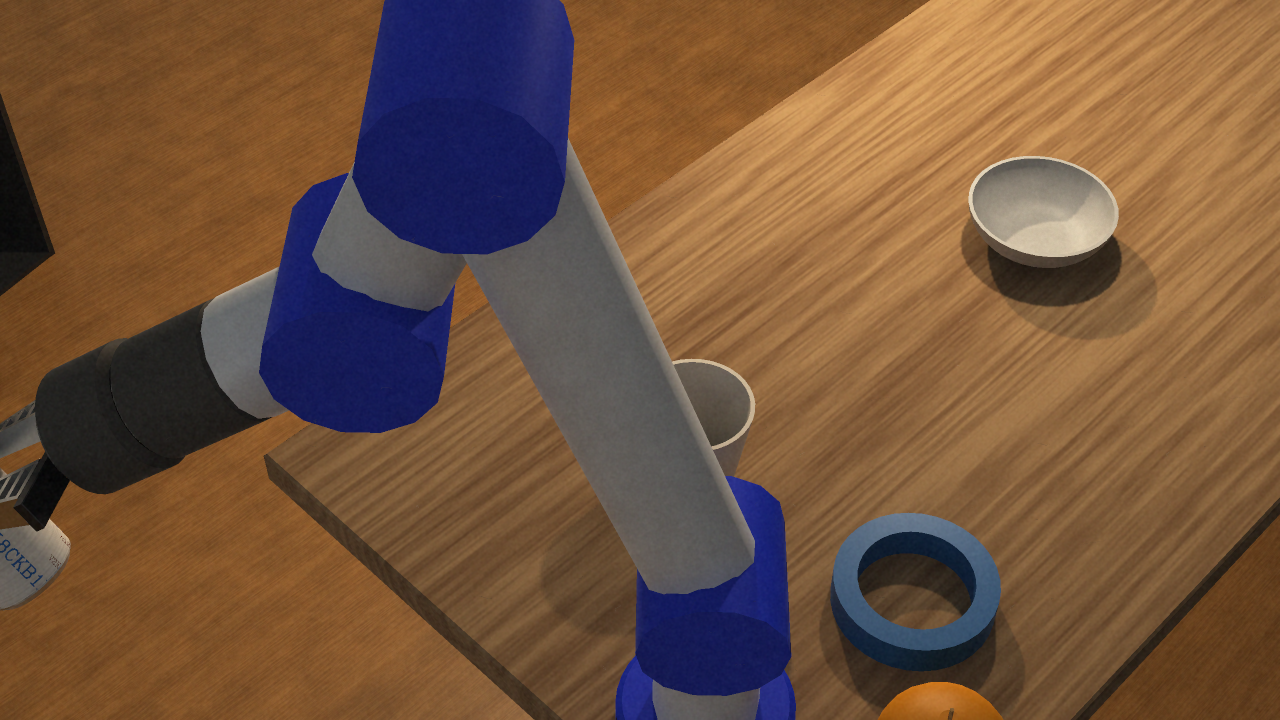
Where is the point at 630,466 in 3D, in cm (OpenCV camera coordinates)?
(-0.5, 5.1, 83.5)

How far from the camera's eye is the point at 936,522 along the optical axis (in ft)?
3.782

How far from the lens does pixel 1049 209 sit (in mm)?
1384

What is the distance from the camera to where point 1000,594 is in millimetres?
1115

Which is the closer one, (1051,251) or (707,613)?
(707,613)

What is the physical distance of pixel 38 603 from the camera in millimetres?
2013

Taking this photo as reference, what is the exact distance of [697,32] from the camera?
8.966 ft

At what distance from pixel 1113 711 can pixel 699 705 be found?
1.062 meters

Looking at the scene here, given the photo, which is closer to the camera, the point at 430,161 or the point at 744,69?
the point at 430,161

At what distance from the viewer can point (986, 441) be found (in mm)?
1231

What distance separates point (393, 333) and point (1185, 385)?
0.710 m

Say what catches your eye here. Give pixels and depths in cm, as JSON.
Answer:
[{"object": "bowl", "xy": [1042, 211], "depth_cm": 138.4}]

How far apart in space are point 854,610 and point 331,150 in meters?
1.619

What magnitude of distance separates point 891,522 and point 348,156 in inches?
61.22

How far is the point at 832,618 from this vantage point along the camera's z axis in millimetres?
1131

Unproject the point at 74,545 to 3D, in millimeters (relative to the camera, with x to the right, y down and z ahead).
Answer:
(-668, 219, 2068)

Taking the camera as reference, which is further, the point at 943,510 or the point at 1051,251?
the point at 1051,251

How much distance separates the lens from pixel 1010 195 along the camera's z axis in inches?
54.57
